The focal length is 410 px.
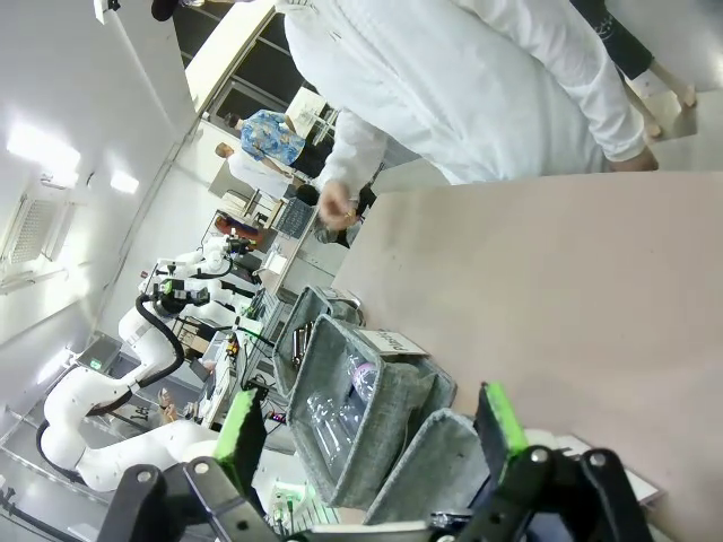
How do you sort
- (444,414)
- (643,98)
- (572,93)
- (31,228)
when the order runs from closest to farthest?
1. (444,414)
2. (572,93)
3. (643,98)
4. (31,228)

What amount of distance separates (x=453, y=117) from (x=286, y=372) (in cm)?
68.6

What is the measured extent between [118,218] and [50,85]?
272.0 cm

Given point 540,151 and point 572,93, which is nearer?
point 572,93

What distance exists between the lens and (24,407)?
3.092 meters

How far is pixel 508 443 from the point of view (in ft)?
0.338

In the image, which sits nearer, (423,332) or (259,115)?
(423,332)

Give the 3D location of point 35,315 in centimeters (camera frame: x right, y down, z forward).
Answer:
(-302.9, 32.8, 289.9)

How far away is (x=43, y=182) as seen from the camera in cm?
222.5

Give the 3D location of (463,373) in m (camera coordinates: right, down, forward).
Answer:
(0.130, 0.119, 0.499)

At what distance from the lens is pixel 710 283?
0.823ft

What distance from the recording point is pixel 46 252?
2.718m

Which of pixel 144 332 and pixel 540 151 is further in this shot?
pixel 144 332

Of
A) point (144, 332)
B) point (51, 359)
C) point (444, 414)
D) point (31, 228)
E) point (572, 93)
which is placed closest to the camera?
point (444, 414)

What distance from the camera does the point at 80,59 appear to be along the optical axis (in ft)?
6.259

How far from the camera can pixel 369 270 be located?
37.25 inches

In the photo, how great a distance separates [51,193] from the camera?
241.8cm

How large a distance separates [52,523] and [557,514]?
410.8cm

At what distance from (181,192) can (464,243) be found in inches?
219.85

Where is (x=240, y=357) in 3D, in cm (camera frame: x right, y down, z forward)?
(-84.3, 53.3, 269.5)

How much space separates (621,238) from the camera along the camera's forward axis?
361 mm

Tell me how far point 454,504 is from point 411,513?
0.048 meters

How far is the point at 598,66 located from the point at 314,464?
74.6cm
